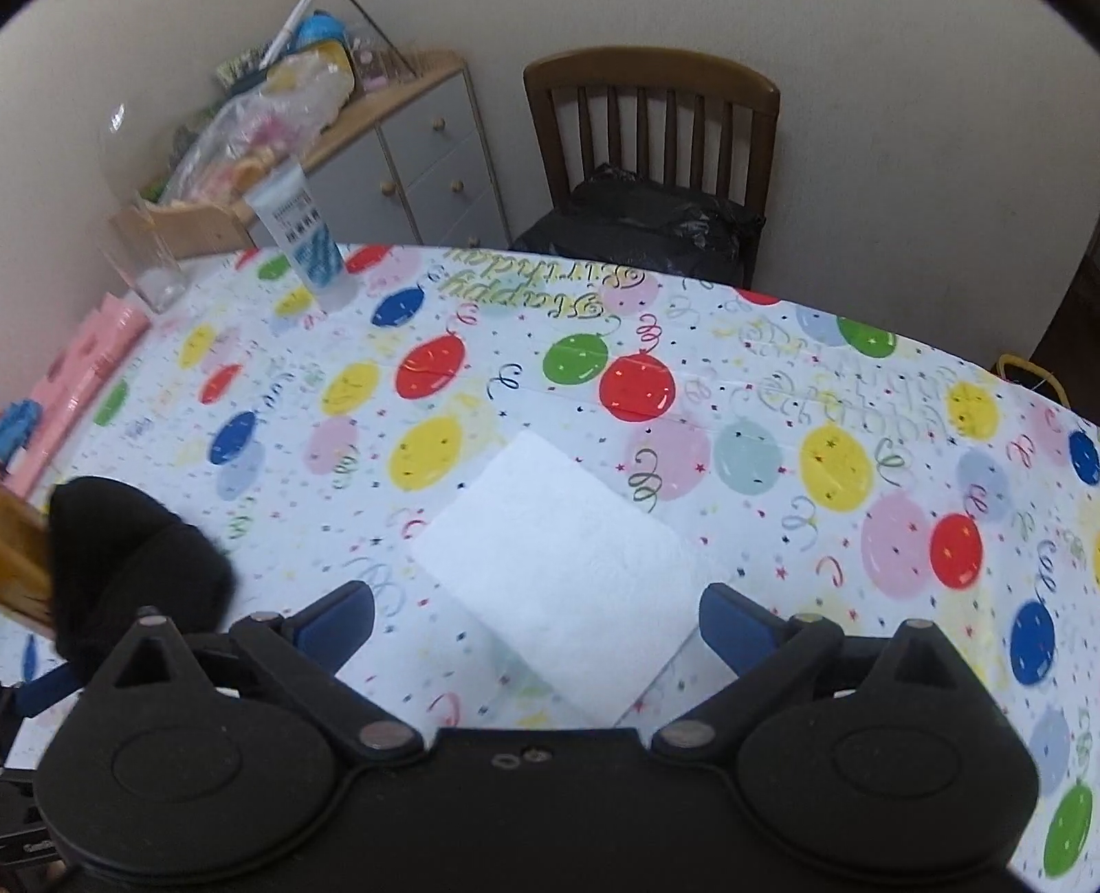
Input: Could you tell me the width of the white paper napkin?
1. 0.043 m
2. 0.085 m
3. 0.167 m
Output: 2
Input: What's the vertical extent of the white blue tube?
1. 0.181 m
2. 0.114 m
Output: 2
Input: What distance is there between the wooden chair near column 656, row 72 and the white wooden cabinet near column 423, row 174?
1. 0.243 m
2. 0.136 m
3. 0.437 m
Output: 3
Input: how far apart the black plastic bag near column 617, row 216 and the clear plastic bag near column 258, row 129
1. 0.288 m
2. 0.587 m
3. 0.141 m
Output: 2
